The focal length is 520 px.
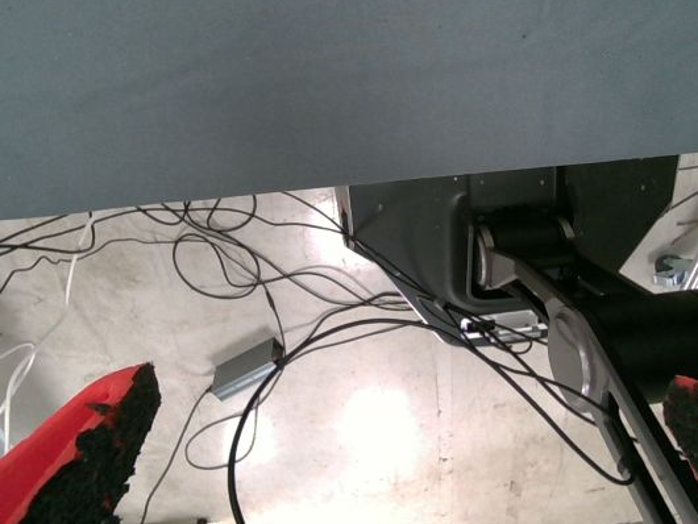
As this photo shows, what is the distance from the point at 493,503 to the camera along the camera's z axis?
7.292 ft

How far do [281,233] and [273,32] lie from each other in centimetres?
116.8

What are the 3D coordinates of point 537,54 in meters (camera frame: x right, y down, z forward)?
(0.090, -0.099, 0.241)

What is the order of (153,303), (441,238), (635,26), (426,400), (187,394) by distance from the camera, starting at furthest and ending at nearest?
(426,400)
(187,394)
(153,303)
(441,238)
(635,26)

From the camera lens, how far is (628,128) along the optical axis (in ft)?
0.868

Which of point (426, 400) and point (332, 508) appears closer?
point (426, 400)

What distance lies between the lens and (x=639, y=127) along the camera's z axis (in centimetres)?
26.4

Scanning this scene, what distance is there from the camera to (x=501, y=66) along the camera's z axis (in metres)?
0.243

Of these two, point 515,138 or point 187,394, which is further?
point 187,394

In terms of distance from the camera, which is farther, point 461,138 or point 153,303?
point 153,303

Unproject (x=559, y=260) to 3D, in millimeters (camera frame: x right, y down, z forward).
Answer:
(374, -4, 902)

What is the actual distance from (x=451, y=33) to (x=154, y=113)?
5.63 inches

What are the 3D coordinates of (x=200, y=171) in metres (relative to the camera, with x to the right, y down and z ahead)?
(-0.075, -0.046, 0.262)

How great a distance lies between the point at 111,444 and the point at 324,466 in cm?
204.0

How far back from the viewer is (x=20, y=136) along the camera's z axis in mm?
247

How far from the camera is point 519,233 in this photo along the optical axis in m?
0.969

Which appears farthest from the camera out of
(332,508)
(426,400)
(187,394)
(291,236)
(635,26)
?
(332,508)

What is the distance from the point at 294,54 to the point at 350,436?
180.2cm

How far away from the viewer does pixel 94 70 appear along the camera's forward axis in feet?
0.764

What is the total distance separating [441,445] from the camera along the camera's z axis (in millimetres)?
1951

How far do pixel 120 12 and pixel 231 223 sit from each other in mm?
1159

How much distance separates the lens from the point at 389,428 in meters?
1.872

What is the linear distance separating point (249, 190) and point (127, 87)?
0.073 m
